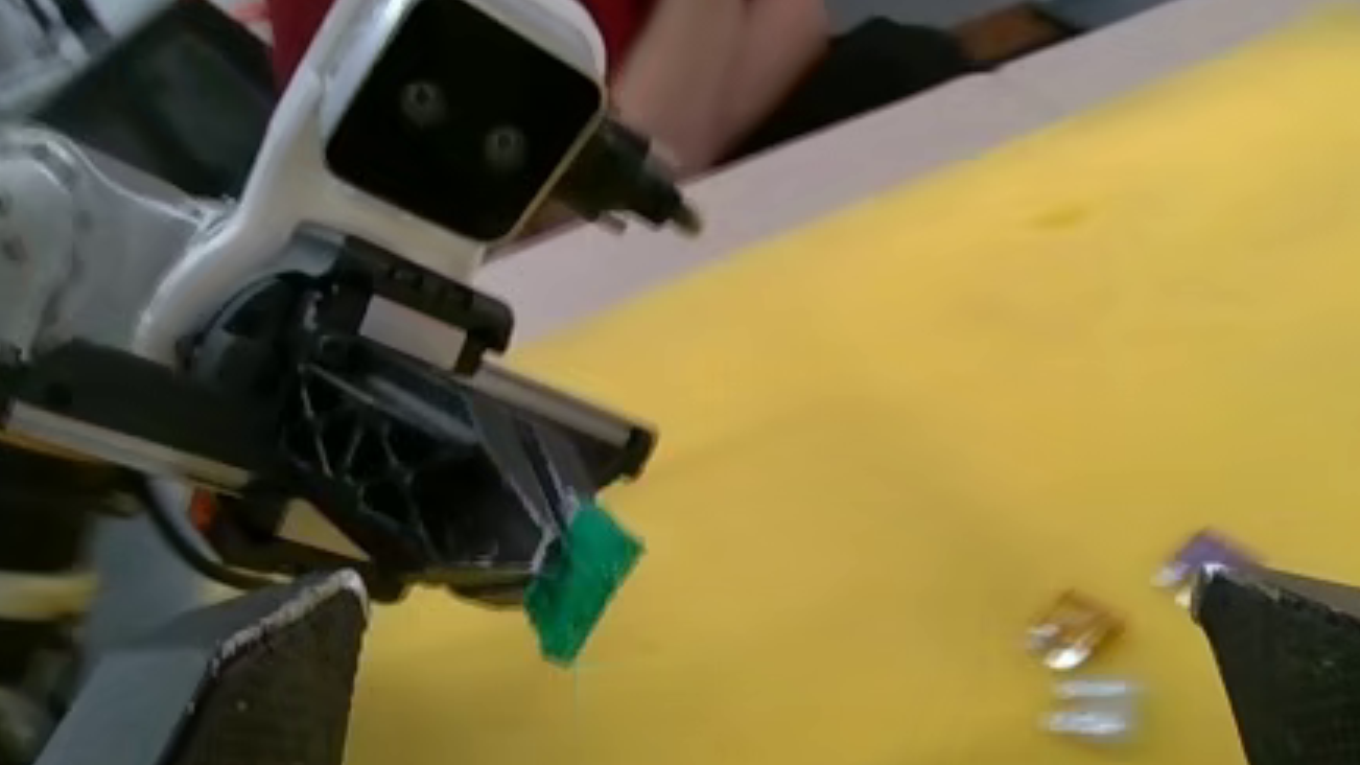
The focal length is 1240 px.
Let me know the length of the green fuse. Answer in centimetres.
1.7 centimetres
